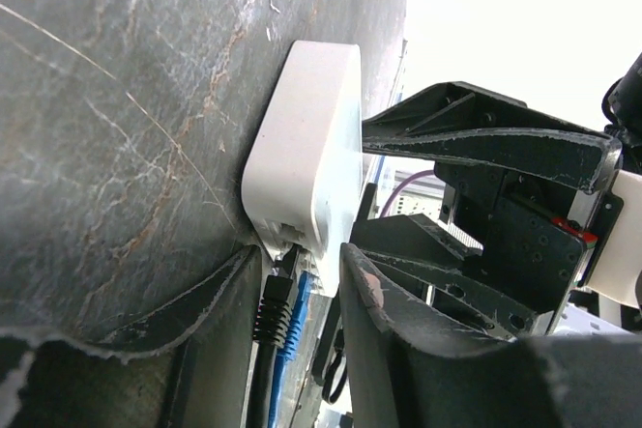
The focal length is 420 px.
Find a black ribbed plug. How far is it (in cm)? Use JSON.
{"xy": [273, 317], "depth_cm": 14.2}
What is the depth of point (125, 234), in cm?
8.2
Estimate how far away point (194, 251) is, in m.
0.11
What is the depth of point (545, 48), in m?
0.47
